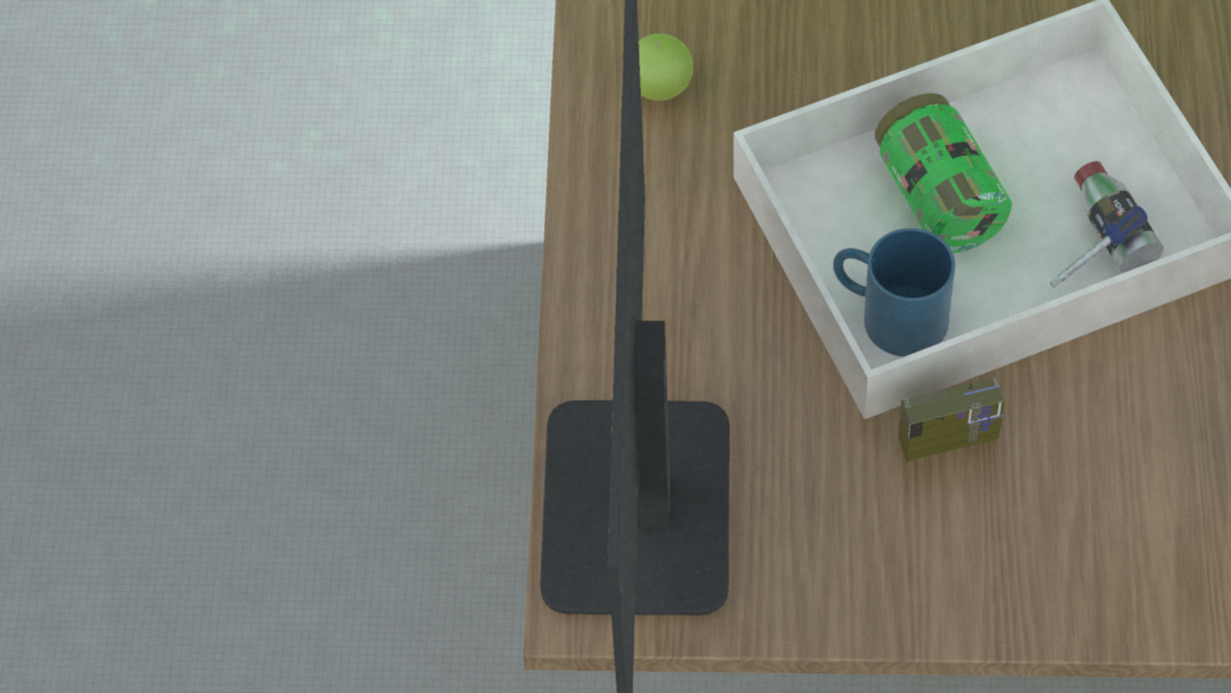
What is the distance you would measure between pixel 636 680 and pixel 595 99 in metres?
0.779

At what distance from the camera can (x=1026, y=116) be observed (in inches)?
119.52

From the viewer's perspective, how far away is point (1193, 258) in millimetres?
2868

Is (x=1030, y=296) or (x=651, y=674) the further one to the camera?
(x=651, y=674)

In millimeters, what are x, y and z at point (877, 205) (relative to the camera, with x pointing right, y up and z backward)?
(254, 137, -2986)

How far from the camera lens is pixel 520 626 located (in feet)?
11.699

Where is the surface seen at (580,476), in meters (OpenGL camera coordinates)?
(-0.032, -0.119, -2.830)

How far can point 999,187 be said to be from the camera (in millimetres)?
2904

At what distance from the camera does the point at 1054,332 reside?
113.28 inches

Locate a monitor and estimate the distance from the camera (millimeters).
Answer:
(647, 464), 2697 millimeters

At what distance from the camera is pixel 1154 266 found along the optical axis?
2853 mm

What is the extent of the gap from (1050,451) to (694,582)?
357 millimetres

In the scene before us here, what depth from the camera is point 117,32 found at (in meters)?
4.040

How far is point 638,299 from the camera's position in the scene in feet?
8.965

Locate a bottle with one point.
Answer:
[1110,206]

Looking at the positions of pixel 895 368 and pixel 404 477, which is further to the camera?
pixel 404 477

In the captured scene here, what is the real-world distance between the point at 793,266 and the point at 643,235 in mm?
159

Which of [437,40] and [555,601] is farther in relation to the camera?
[437,40]

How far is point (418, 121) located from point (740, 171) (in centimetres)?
104.8
